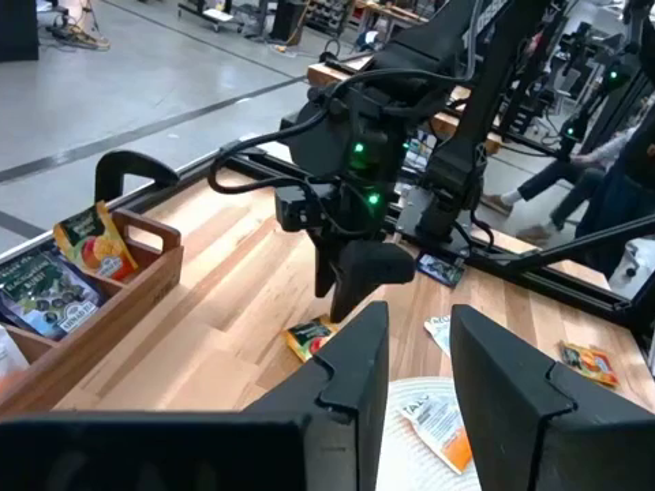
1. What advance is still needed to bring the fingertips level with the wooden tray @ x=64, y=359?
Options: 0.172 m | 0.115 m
0.172 m
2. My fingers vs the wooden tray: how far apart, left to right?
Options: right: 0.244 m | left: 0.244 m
left: 0.244 m
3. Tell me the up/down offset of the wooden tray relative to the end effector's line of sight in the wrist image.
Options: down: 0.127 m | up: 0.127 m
down: 0.127 m
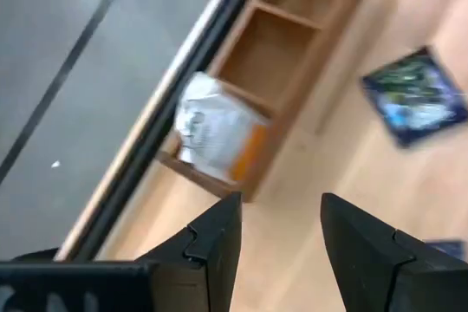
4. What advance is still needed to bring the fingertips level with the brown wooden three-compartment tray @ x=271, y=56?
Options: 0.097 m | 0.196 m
0.196 m
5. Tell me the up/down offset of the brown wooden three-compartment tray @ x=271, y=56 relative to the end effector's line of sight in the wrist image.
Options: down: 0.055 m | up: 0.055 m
up: 0.055 m
